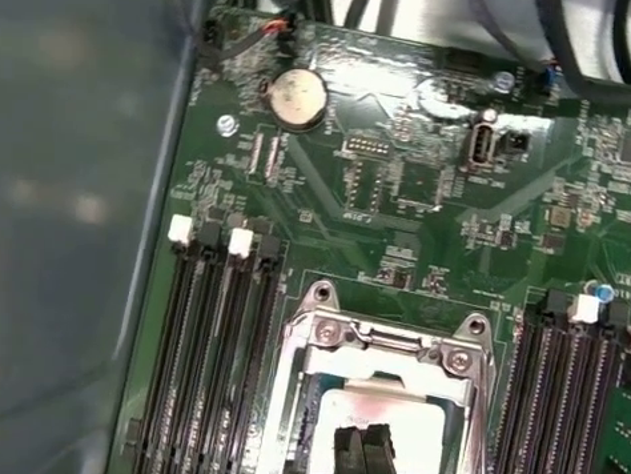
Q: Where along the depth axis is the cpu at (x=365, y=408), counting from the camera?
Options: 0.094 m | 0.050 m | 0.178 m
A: 0.178 m
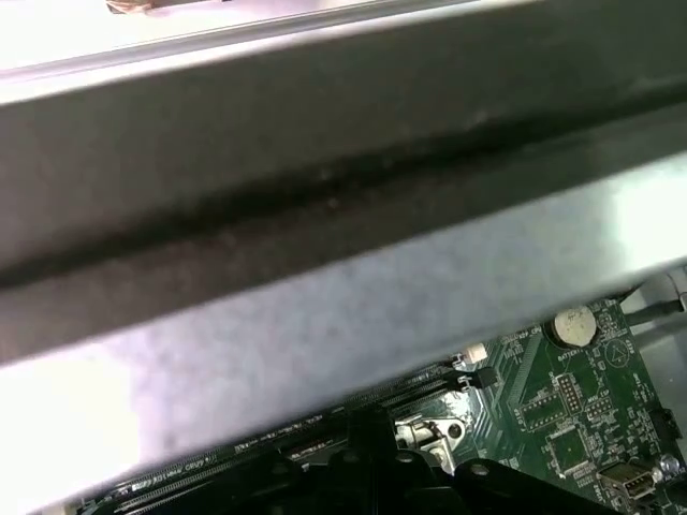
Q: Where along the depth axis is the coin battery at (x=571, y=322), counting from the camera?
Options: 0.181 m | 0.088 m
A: 0.181 m
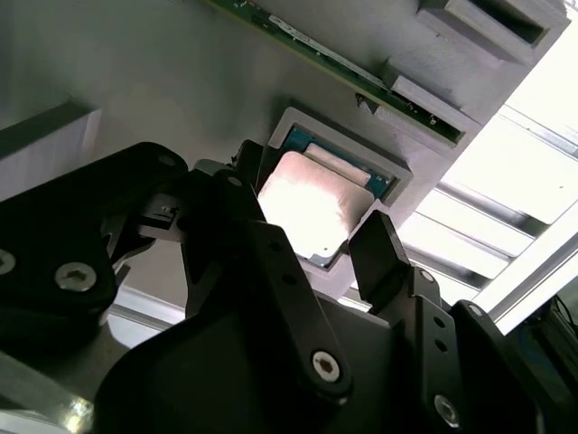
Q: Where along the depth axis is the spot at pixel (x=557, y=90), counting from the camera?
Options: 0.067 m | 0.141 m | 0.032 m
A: 0.141 m
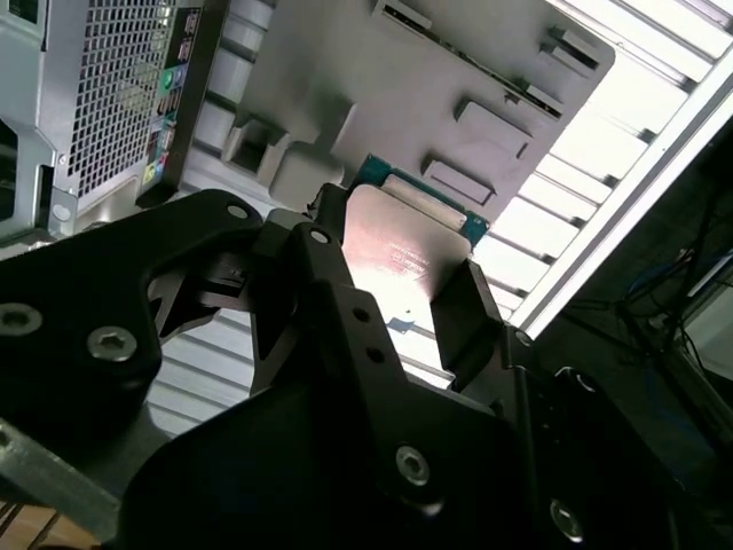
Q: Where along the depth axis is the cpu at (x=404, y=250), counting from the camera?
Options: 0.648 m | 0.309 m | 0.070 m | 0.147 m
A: 0.147 m
